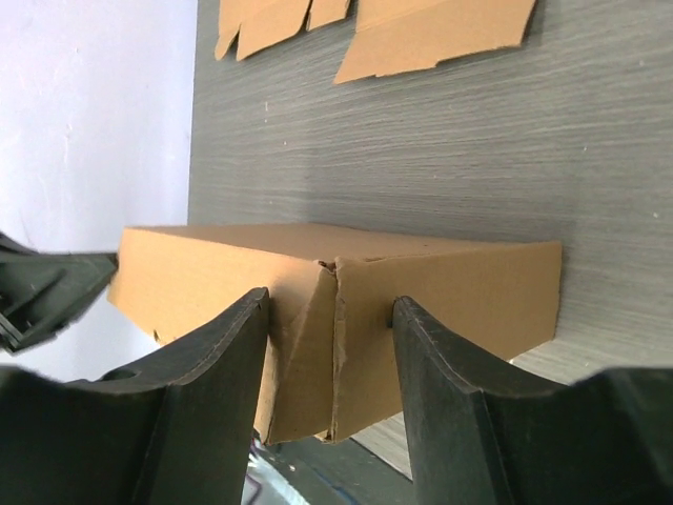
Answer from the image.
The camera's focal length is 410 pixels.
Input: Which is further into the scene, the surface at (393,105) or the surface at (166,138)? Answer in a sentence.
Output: Comparing how far the surface at (393,105) and the surface at (166,138) are from the camera, the farther is the surface at (166,138).
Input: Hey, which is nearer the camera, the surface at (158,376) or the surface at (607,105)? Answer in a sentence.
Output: Depth-wise, of the surface at (158,376) and the surface at (607,105), the nearer is the surface at (158,376).
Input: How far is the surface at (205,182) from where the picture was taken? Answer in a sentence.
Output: In camera coordinates, the surface at (205,182) has a depth of 64.8 centimeters.
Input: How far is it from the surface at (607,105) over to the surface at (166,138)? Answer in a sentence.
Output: Measured point to point, the surface at (607,105) and the surface at (166,138) are 68.7 centimeters apart.
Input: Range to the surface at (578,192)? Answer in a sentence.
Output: The surface at (578,192) appears at a camera distance of 24.3 centimeters.
